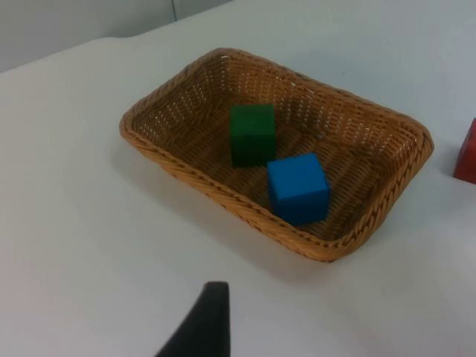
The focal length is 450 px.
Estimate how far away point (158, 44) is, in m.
0.711
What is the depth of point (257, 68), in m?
0.561
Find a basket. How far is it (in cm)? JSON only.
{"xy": [370, 148], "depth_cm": 50.8}
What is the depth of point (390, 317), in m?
0.409
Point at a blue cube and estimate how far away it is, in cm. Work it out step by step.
Position in the image: (298, 187)
Opposite edges: (292, 157), (305, 223)
Span in the image = √((305 − 292)² + (223 − 157)²) = 67 px
Real span ≈ 6.8 cm
Distance from the camera = focal length × real span ÷ span in the image = 450 × 6.8 ÷ 67 = 45.7 cm
